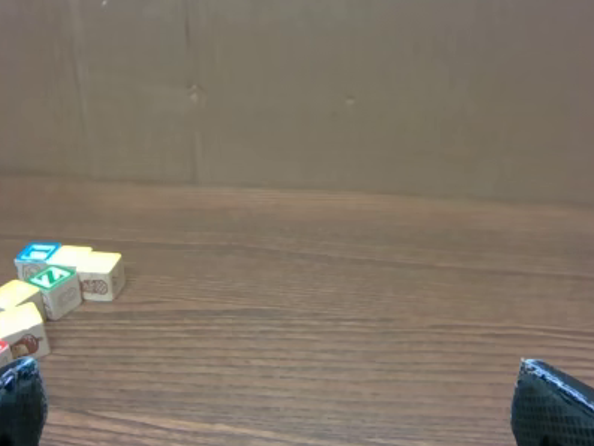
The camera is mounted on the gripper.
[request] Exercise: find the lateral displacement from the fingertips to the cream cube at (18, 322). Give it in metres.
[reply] Maybe 0.186 metres left.
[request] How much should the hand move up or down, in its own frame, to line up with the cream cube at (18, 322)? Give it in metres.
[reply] You'd move 0.148 metres down.
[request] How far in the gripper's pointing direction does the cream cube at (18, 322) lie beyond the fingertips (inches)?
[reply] 8.2 inches from the fingertips.
